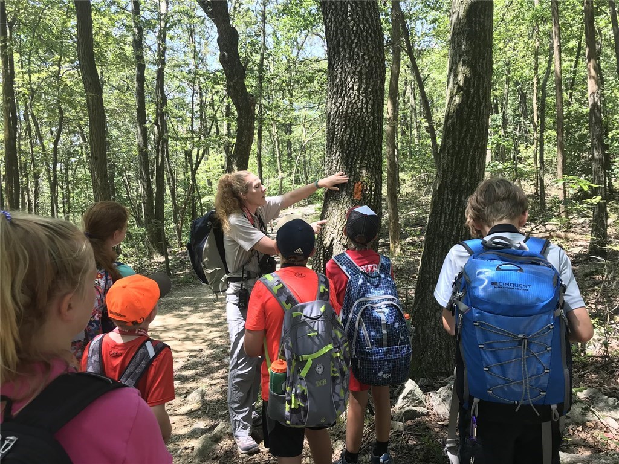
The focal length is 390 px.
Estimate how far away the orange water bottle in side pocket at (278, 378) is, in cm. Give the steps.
Opposite edges: (278, 359), (278, 394)
Real size ≈ 19.2 cm
Size in the image = 394 − 359 = 35 px
Distance from the camera = focal length × real size / size in the image = 390 × 19.2 / 35 = 213.9 cm
